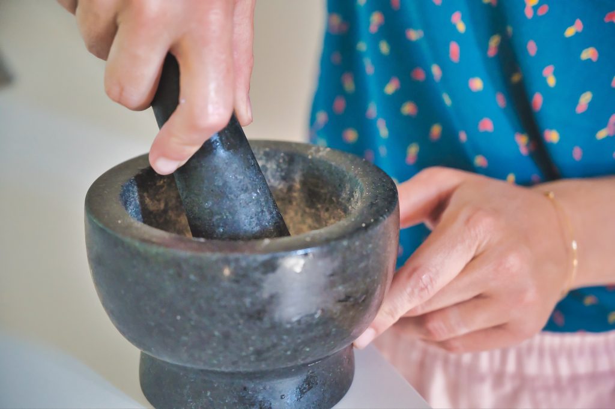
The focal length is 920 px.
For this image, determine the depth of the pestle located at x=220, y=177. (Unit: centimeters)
42.9 cm
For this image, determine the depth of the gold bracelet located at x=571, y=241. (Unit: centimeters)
54.8 cm
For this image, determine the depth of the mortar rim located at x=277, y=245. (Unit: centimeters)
37.9 cm
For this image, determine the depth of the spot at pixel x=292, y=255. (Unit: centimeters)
37.4 cm
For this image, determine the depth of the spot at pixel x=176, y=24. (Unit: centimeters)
37.6 cm
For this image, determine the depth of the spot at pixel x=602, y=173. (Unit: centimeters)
57.8 cm
